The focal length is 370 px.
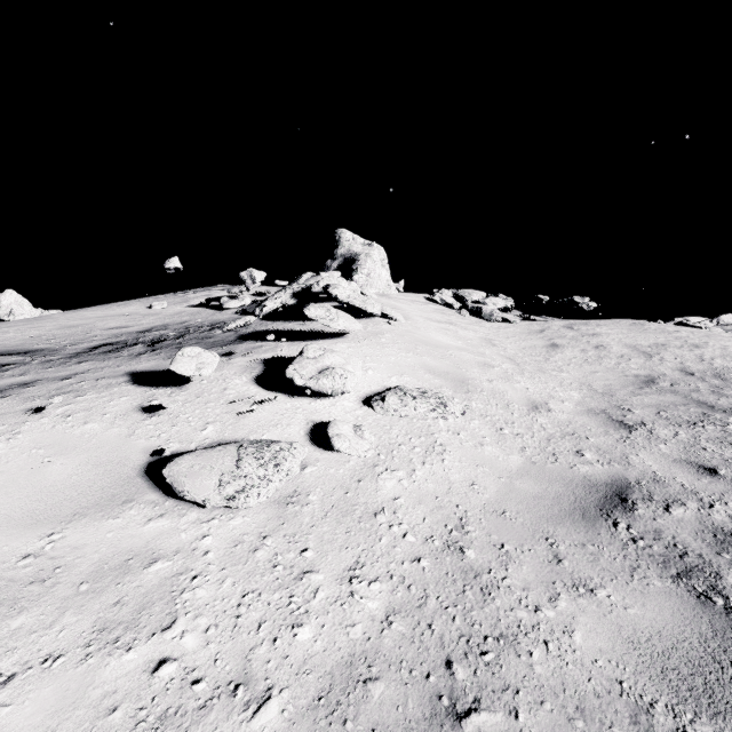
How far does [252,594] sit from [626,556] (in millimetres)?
2486

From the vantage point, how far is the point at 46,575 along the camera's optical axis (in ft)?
7.21

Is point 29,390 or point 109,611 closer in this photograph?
point 109,611

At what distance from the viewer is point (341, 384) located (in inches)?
169

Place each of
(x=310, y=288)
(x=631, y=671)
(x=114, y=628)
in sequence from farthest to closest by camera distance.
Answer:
1. (x=310, y=288)
2. (x=114, y=628)
3. (x=631, y=671)

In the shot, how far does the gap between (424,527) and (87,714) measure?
2.09 meters

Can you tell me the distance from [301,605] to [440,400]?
3.04 meters

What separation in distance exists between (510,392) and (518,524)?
3.19 meters

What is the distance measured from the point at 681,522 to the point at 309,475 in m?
3.03

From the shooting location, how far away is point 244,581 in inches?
88.7

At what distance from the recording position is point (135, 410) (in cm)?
398

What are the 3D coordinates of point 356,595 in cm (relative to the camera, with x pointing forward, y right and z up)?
(221, -6, -139)

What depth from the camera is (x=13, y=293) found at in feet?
93.1

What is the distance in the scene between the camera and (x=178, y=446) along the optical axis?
11.4ft

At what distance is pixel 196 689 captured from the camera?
5.51 ft

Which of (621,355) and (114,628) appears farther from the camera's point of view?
(621,355)

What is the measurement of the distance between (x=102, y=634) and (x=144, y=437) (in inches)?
78.0

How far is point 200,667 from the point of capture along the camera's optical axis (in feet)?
5.81

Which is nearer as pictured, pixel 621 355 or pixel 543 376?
pixel 543 376

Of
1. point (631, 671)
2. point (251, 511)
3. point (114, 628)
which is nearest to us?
point (631, 671)

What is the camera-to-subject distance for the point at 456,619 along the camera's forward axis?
205 cm

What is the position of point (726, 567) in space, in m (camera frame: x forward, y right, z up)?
(2.39, 2.36, -1.32)

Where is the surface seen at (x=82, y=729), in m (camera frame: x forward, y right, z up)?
(1.51, -1.17, -1.50)
